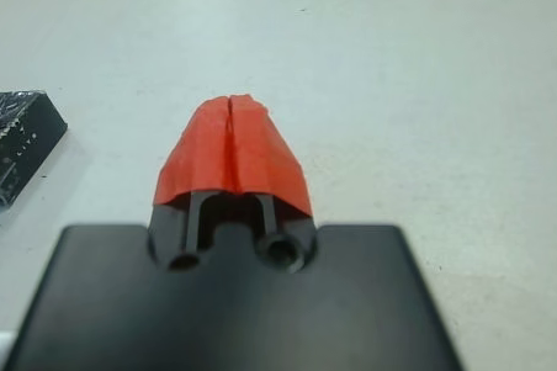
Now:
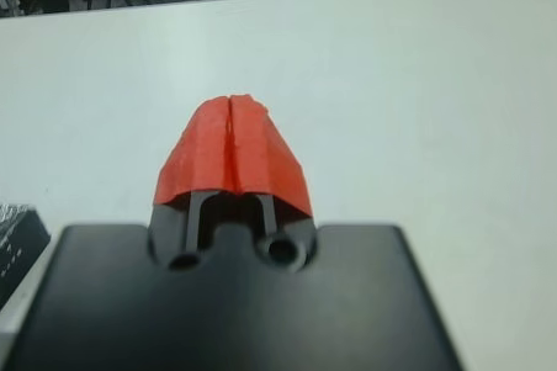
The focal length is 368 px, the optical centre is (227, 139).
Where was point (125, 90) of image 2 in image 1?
out of view
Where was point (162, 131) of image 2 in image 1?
[175, 25]
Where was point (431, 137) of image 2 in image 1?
[481, 2]
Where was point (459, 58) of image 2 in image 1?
out of view
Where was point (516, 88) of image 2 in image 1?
out of view
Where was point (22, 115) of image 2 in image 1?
[30, 25]
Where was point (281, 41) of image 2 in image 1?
out of view
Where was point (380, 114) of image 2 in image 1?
out of view
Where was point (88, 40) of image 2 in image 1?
out of view
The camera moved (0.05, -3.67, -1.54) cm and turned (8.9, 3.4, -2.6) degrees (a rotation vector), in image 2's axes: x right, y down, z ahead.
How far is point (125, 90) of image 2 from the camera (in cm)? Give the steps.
In image 1: out of view, so can't triangulate
Depth by eye ≈ 36.5 cm
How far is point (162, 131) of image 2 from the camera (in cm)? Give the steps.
In image 1: (175, 25)
Lens distortion: small
Corrected for the turn = (175, 25) rotated by (-8.9, -3.4, 2.6) degrees = (159, 82)
Parallax in y = 82 - 131 = -49 px
Pixels from centre = 82 - 139 = -57 px
Depth = (focal length * move down - pixels from centre * move ahead) / parallax = (368 * (-3.67) - (-57) * (-1.54)) / (-49) = (-1350.56 - 87.78) / (-49) = -1438.34 / (-49) = 29.4 cm
